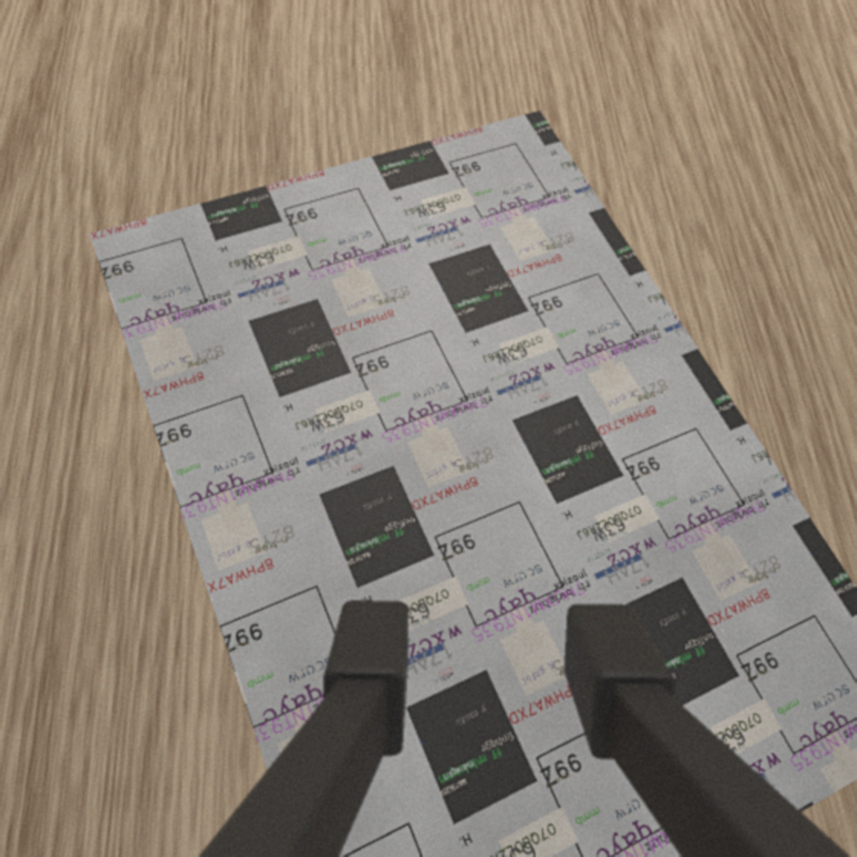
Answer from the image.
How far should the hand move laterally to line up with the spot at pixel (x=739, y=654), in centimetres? To be in line with the spot at pixel (x=739, y=654), the fingertips should slide 9.6 cm to the right.
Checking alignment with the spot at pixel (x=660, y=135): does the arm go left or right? With respect to the fingers, the spot at pixel (x=660, y=135) is located on the right.
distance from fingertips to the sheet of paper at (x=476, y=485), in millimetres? The sheet of paper at (x=476, y=485) lies roughly 146 mm from the fingertips.
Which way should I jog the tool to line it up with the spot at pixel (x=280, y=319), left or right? Relative to my fingers, the spot at pixel (x=280, y=319) is on my left.
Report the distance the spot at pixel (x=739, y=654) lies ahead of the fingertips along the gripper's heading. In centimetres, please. In the pointing direction, the distance still to close between the jaws and the spot at pixel (x=739, y=654) is 11.7 cm.
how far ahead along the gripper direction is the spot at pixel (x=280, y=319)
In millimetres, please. To be level with the spot at pixel (x=280, y=319), the gripper must still advance 180 mm.
